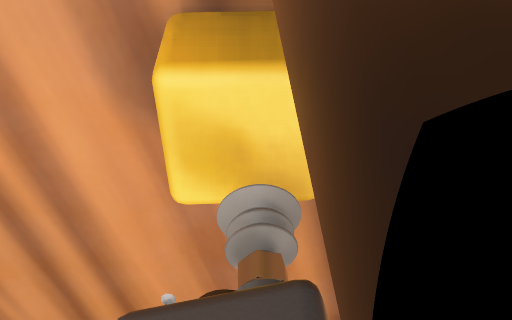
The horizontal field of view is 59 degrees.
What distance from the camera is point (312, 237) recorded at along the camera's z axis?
24.6cm

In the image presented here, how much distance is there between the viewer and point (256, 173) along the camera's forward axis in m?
0.151

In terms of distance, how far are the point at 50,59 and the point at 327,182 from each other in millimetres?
177

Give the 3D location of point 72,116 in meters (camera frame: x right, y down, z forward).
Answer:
(-0.078, -0.018, 0.193)

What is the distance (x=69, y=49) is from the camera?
0.174 meters

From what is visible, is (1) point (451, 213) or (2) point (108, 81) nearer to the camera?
(1) point (451, 213)

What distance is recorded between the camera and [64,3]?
16.3cm

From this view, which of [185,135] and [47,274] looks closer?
[185,135]

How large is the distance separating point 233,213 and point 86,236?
0.457 ft

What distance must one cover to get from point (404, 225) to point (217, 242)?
0.208 m

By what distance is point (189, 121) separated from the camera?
138 millimetres

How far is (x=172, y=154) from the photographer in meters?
0.146

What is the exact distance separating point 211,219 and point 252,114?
0.109m

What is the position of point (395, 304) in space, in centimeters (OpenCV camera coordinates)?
(1.1, 1.1, 3.6)

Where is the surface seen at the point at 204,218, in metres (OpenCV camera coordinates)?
(-0.026, 0.030, 0.234)

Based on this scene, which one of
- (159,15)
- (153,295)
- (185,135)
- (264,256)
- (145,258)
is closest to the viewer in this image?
(264,256)

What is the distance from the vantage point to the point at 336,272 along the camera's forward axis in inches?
0.87

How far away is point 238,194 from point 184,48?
0.048 meters

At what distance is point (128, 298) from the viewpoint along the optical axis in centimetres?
27.2

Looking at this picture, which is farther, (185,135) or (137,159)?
(137,159)

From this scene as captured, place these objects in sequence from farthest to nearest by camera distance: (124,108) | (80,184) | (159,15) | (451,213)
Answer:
(80,184) > (124,108) > (159,15) > (451,213)

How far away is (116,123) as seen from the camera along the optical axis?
0.196 metres

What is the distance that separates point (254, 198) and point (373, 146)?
10.5 centimetres
